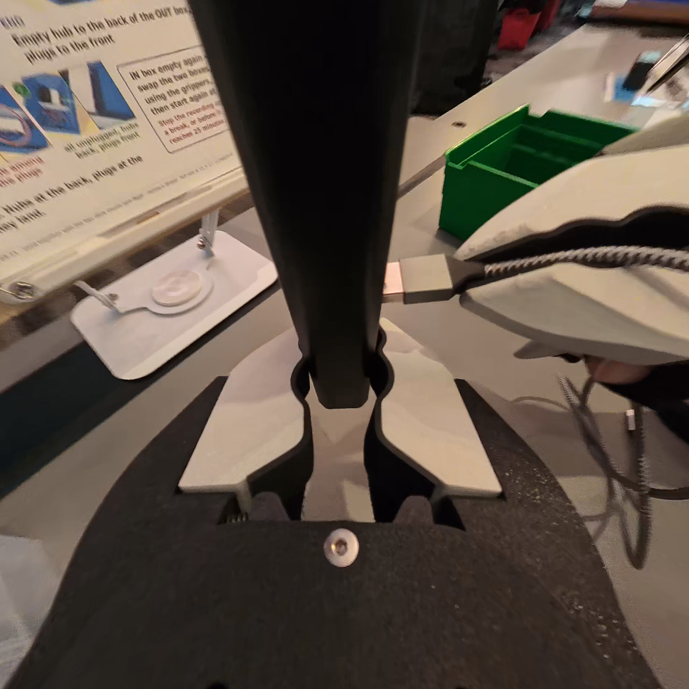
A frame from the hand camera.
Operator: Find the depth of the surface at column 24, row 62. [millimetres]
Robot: 171
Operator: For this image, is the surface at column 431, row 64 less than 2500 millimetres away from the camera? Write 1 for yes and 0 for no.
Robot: 1
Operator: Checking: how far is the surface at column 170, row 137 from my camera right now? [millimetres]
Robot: 227
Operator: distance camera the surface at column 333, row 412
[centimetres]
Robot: 28.1
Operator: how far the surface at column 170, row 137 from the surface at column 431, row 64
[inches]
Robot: 57.5
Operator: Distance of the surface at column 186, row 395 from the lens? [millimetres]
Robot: 297
